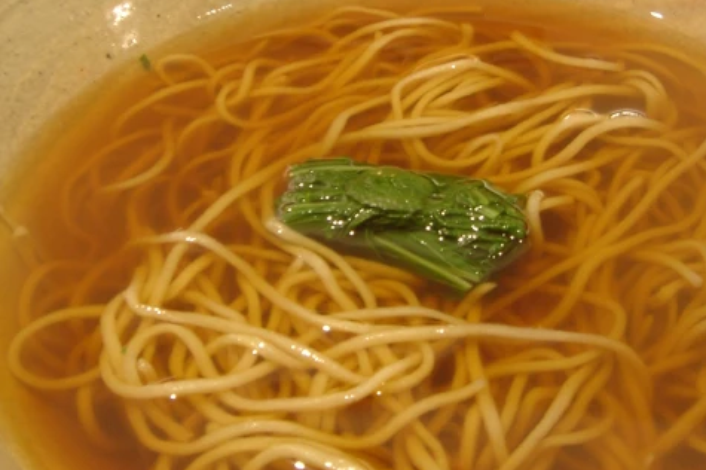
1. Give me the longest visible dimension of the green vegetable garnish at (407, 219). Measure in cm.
4.8 cm
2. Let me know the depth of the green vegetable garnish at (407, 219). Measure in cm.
28.3 cm
